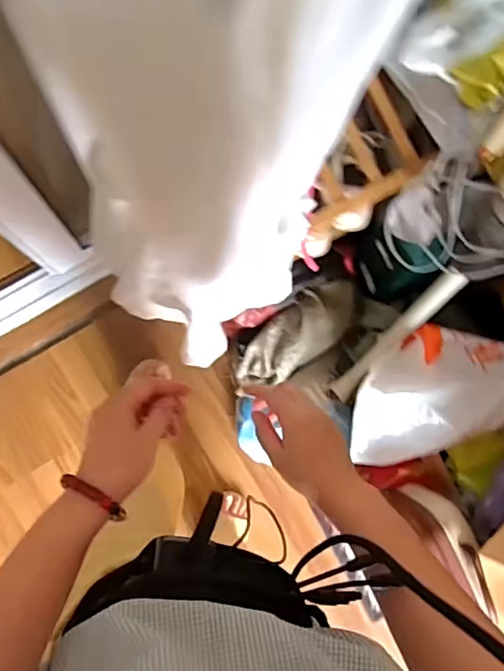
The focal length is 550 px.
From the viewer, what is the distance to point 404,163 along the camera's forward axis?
33.67 inches

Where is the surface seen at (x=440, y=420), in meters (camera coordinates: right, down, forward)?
(0.344, 0.156, 0.989)

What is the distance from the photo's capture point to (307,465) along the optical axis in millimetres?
496

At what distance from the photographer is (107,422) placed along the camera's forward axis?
1.471ft

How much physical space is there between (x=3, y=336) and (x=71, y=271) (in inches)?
9.56

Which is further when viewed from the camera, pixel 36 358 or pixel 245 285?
pixel 36 358

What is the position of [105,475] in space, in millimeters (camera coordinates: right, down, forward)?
(-117, 112, 438)

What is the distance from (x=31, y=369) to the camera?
1.393m

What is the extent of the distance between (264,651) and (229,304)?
0.563 metres

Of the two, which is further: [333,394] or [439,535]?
[333,394]

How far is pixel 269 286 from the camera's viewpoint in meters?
0.838

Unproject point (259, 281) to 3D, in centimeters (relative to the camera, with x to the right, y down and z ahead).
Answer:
(1.1, -8.1, 83.6)

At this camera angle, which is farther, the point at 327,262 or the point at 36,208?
the point at 327,262

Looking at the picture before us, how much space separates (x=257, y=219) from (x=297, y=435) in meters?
0.402

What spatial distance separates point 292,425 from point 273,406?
2.7cm

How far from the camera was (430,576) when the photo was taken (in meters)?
0.440

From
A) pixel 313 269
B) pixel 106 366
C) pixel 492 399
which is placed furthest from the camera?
pixel 106 366

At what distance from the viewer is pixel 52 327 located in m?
1.396

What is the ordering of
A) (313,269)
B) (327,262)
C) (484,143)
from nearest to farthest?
1. (484,143)
2. (313,269)
3. (327,262)

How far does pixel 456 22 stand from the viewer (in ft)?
2.368

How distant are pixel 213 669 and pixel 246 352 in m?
0.882

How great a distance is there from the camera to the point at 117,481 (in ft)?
1.446

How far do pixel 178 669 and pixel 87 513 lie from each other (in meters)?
0.139
